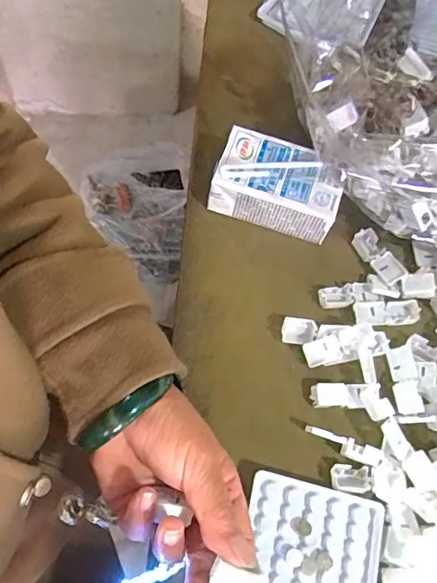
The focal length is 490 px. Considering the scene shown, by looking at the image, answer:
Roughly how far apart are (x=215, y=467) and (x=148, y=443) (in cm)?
3.9

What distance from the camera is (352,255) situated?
1.447ft

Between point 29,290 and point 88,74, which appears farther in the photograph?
point 88,74

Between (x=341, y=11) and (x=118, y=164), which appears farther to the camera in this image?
(x=118, y=164)

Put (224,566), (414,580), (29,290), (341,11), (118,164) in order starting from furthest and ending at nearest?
(118,164)
(341,11)
(414,580)
(29,290)
(224,566)

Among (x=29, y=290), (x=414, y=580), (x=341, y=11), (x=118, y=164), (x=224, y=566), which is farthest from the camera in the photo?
(x=118, y=164)

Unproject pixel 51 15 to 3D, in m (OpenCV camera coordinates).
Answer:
(-0.359, -0.581, 1.059)

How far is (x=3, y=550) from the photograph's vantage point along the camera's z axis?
0.832 ft

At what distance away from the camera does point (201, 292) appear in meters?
0.411

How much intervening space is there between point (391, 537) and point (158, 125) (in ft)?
3.894

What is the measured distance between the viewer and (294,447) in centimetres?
37.3

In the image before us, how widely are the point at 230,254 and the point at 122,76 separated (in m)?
0.920

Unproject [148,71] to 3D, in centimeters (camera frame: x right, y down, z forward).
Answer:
(-16.9, -50.3, 116.4)

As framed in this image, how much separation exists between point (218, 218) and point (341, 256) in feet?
0.373

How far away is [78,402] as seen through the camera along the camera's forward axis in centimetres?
26.9

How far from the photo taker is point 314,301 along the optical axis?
42.3 centimetres

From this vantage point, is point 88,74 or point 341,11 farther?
point 88,74

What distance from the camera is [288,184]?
0.417 metres

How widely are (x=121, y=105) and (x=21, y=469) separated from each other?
119.0cm

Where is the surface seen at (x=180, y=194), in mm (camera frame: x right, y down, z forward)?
(-87, -204, 1062)

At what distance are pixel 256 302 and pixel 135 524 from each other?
0.699ft

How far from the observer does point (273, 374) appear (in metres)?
0.391

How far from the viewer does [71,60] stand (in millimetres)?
1155
